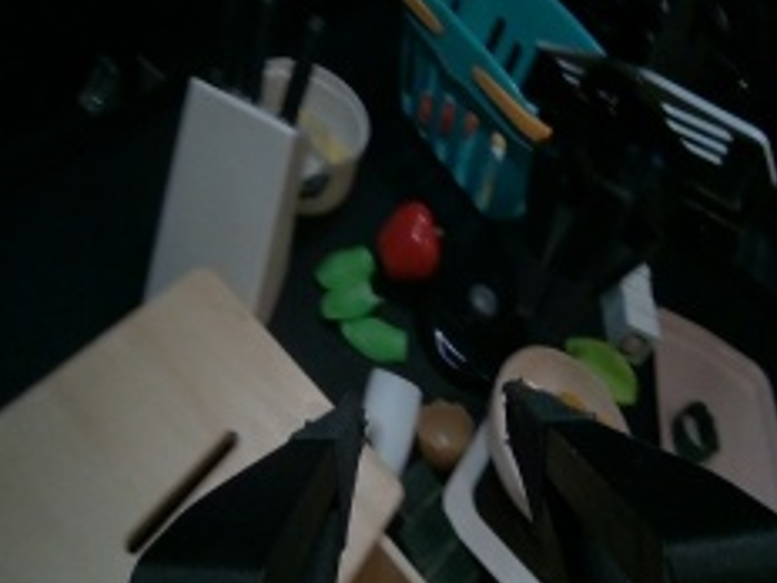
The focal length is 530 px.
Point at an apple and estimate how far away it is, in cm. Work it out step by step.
Pixel: (410, 239)
Edges: (376, 241), (440, 241)
Size in pixels = 440 - 376 = 64 px
True size ~ 5.5 cm
Distance = focal length * true size / size in pixels = 530 * 5.5 / 64 = 45.5 cm
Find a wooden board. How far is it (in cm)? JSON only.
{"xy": [125, 517], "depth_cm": 21.2}
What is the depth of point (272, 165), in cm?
33.4
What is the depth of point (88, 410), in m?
0.227
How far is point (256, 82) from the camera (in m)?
0.351
